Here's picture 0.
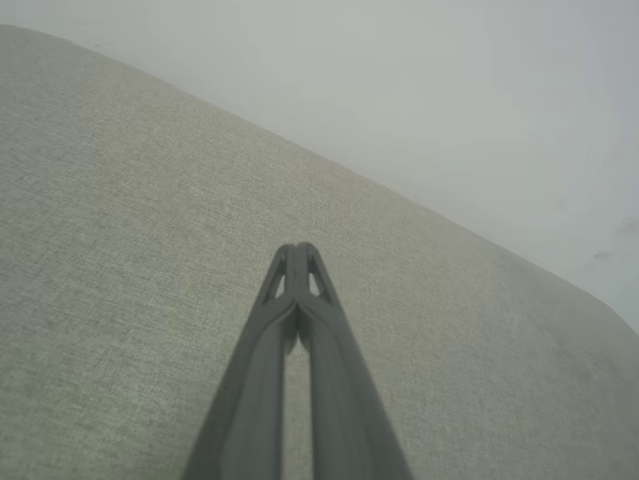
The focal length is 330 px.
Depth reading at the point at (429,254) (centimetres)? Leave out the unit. 37
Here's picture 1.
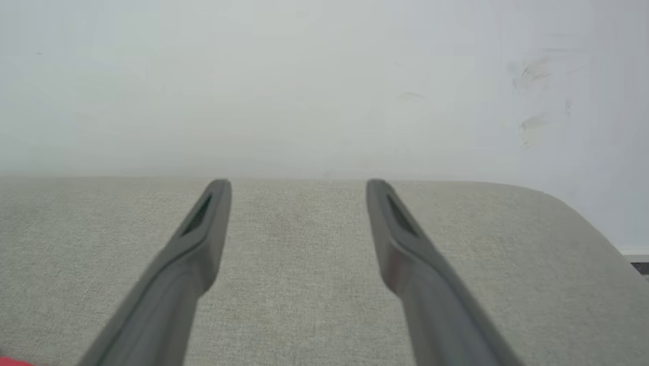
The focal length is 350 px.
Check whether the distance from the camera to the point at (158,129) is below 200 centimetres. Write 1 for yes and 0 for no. 1
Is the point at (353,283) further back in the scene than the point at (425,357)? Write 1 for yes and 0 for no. 1
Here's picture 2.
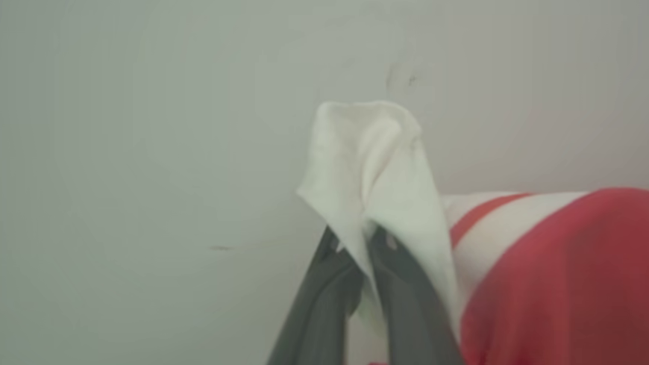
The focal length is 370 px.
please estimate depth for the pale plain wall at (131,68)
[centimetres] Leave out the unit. 21
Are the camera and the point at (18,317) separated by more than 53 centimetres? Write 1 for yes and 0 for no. 0
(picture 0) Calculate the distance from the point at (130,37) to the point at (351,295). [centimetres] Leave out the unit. 56
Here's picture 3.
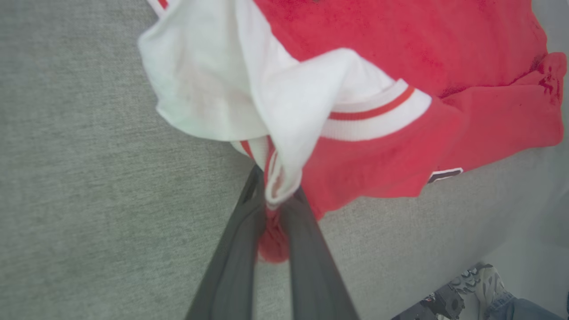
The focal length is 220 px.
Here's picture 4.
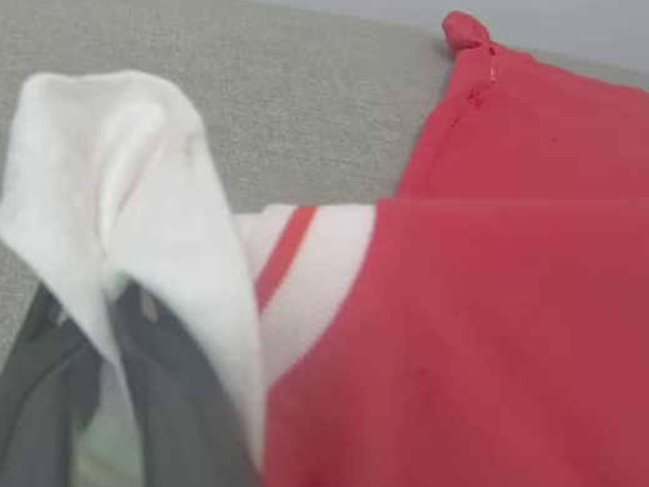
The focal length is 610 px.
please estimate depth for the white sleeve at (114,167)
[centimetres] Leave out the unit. 9
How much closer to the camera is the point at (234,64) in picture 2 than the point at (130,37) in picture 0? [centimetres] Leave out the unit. 30
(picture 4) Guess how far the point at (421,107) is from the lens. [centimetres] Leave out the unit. 33
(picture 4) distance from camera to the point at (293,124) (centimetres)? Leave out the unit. 28
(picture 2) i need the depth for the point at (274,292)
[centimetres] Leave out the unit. 25
